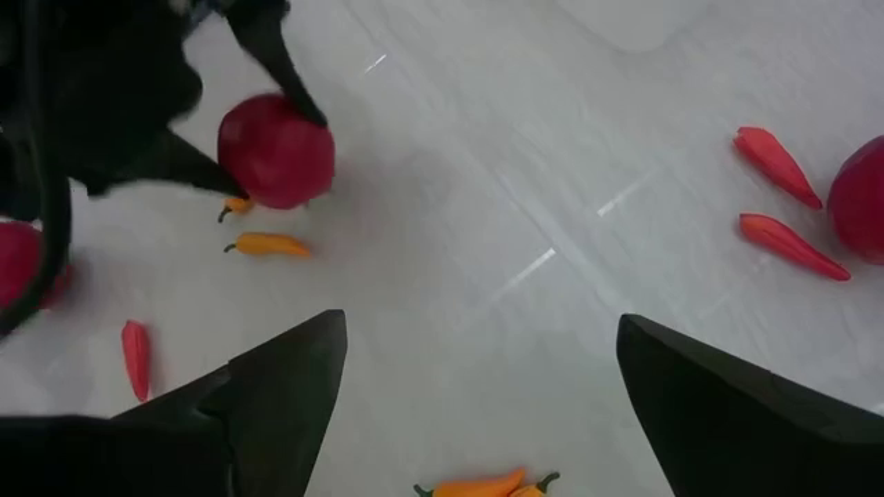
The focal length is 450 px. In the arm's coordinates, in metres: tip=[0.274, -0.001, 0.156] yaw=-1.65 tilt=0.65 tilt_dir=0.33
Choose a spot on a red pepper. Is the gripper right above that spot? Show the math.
Red pepper: at (765, 232)
Spot straight below the gripper: (544, 343)
Gap right in the image ≈ 0.120 m
Gap up in the image ≈ 0.058 m
Image right, in the arm's axes = (cos(yaw), sin(yaw)) = (cos(-1.65), sin(-1.65)) = (-0.079, -0.997)
Image up, in the arm's axes = (-sin(yaw), cos(yaw)) = (0.997, -0.079)
Move = gap right * image right + gap up * image up = 0.120 * (-0.079, -0.997) + 0.058 * (0.997, -0.079) = (0.048, -0.124) m
New position = tip + move = (0.274, -0.001) + (0.048, -0.124) = (0.322, -0.125) m
Distance to move = sqrt(0.048^2 + (-0.124)^2) = 0.133 m
Lined up (within 0.02 m)? 0.133 >= 0.02, so no
